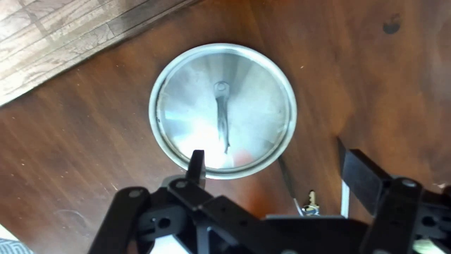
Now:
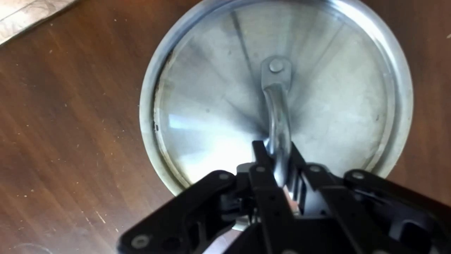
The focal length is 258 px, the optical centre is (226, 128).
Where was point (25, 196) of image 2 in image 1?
[62, 176]
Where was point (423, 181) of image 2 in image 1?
[307, 146]
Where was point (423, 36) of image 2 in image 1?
[290, 67]
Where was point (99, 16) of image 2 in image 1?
[107, 64]
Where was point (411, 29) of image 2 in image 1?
[282, 64]
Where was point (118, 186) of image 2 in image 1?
[124, 164]
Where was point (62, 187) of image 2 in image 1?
[87, 168]
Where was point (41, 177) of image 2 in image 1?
[73, 163]
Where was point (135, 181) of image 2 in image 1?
[135, 160]
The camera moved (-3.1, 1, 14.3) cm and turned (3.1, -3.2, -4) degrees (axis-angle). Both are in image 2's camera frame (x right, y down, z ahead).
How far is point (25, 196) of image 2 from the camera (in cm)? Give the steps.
Same point in image 1: (62, 176)
Lens distortion: small
With the camera's turn undone = (62, 176) rotated by (-3.1, 3.2, 4) degrees = (77, 178)
Disparity in x = 77 - 25 = 52 px
Pixels from centre = 77 - 226 = -149 px
Depth = (focal length * move right - pixels from centre * move ahead) / disparity = (258 * (-3.1) - (-149) * 14.3) / 52 = (-799.8 - (-2130.7)) / 52 = 1330.9 / 52 = 25.6 cm
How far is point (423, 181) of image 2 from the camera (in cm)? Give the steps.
Same point in image 1: (307, 146)
Lens distortion: small
With the camera's turn undone = (307, 146) rotated by (-3.1, 3.2, 4) degrees = (322, 167)
Disparity in x = 322 - 423 = -101 px
Pixels from centre = 322 - 226 = 96 px
Depth = (focal length * move right - pixels from centre * move ahead) / disparity = (258 * (-3.1) - 96 * 14.3) / (-101) = (-799.8 - 1372.8) / (-101) = -2172.6 / (-101) = 21.5 cm
